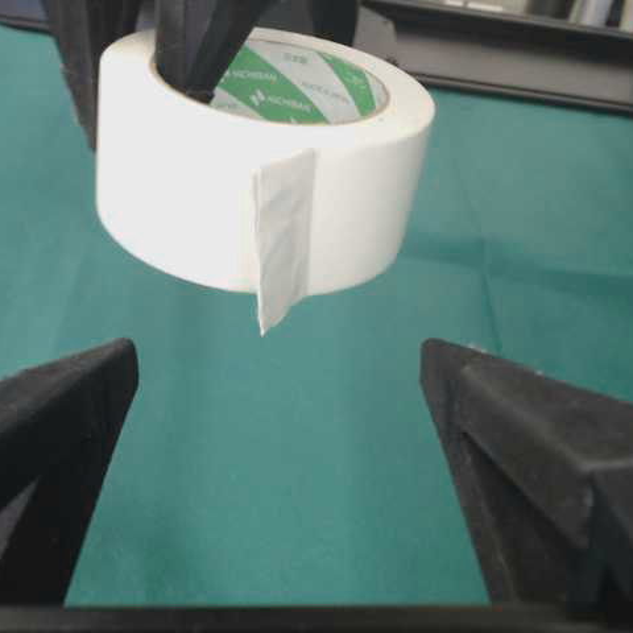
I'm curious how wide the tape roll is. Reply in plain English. It measures about 9.6 centimeters.
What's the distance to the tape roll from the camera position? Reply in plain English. The depth is 22.1 centimeters.
